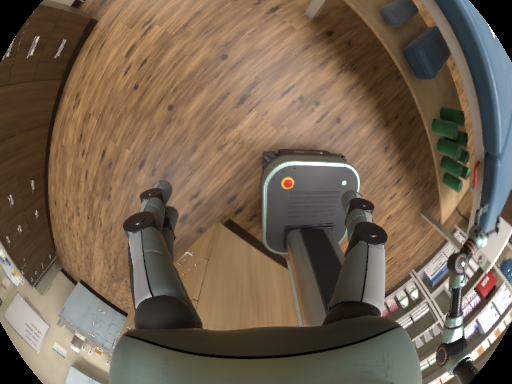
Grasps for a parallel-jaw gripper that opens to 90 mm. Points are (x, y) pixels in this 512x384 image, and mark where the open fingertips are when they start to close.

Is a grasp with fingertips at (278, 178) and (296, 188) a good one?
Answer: No

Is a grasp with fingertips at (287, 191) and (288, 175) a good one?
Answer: Yes

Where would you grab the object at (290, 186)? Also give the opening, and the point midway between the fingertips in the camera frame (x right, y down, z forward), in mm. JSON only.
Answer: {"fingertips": [[287, 193], [288, 173]], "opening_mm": 80, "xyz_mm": [117, -31, 630]}

